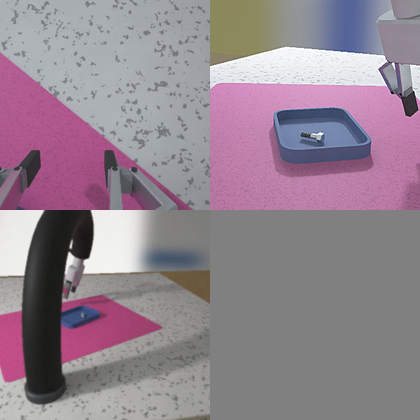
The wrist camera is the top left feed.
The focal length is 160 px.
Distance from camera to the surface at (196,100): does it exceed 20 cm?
Yep
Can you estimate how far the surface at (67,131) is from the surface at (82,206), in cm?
About 9.2 cm
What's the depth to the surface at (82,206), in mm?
About 198 mm
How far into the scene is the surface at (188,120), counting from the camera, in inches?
About 9.4 in
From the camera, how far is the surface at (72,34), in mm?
About 238 mm
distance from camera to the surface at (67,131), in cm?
About 21.1 cm
